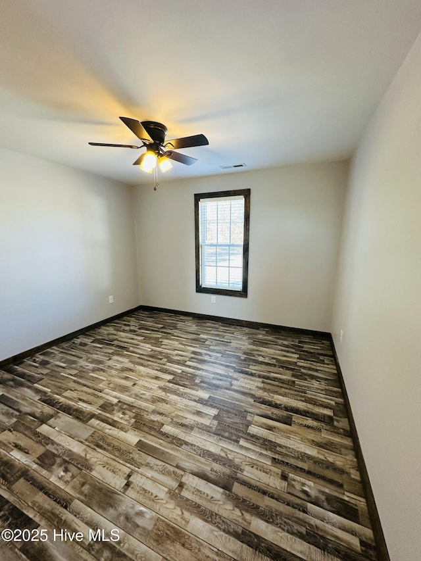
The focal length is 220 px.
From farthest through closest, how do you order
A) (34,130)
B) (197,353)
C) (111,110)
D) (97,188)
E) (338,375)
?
1. (97,188)
2. (197,353)
3. (338,375)
4. (34,130)
5. (111,110)

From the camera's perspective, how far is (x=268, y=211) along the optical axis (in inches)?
132

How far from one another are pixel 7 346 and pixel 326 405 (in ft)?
11.6

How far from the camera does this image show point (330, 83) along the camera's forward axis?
143 cm

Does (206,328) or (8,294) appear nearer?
(8,294)

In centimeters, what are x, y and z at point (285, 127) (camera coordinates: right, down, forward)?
(68, -138, 201)

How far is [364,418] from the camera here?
4.78 ft

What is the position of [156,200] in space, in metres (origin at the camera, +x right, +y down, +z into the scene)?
(-1.00, -1.49, 4.11)

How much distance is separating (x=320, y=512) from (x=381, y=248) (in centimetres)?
156

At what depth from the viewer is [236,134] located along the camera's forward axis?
7.00 feet

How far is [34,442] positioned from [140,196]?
3821 mm

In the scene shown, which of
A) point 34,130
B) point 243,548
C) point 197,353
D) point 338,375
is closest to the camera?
point 243,548

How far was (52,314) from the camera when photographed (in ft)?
10.2

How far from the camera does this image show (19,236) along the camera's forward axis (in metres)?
2.68

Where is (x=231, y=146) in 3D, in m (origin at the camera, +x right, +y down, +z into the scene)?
(0.23, -1.47, 2.43)

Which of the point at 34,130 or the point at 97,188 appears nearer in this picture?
the point at 34,130

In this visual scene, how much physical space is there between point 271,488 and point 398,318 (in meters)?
1.24

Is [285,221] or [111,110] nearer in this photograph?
[111,110]

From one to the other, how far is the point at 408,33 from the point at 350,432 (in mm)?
2456

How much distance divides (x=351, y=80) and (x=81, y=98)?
1806 millimetres

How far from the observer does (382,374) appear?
1218 mm

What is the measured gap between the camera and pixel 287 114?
1.79 m
